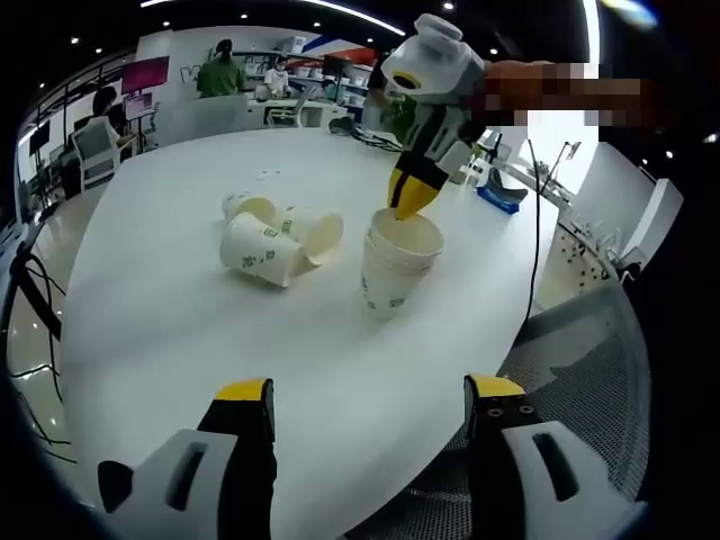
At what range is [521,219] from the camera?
727 millimetres

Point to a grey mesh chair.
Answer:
(585,360)

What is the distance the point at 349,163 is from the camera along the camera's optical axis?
683 millimetres

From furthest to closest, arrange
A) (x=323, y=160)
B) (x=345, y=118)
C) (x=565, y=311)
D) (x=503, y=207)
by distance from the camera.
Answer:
(x=345, y=118) > (x=503, y=207) > (x=323, y=160) > (x=565, y=311)

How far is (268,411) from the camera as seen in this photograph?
0.08 metres

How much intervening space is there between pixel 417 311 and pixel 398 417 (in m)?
0.14

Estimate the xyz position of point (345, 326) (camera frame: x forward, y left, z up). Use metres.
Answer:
(0.256, 0.022, -0.062)

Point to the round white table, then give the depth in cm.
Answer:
[169,326], 19.0 cm

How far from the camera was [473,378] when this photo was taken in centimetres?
9.7

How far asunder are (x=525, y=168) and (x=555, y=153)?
2.690ft

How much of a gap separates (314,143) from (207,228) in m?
0.65

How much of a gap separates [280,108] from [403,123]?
2.26 meters

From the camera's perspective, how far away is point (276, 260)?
0.24 m

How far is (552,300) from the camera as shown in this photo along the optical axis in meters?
1.86

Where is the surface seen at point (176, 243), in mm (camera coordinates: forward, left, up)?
(280, 292, 41)

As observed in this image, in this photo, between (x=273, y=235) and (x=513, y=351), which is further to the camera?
(x=513, y=351)

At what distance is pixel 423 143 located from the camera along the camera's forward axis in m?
0.21

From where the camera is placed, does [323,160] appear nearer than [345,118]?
Yes

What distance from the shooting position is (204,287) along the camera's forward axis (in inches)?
9.54
